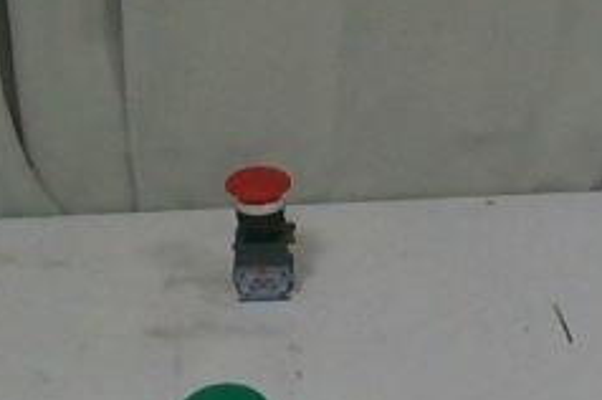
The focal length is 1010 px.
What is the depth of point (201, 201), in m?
0.704
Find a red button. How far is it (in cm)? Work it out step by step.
Position in the image: (259, 183)
Opposite edges: (226, 184), (292, 184)
Apparent span = 292 - 226 = 66 px
True span ≈ 3.8 cm
Depth = focal length · true span / apparent span = 1010 · 3.8 / 66 = 58.2 cm
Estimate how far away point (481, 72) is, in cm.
64.8
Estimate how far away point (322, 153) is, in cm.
68.2
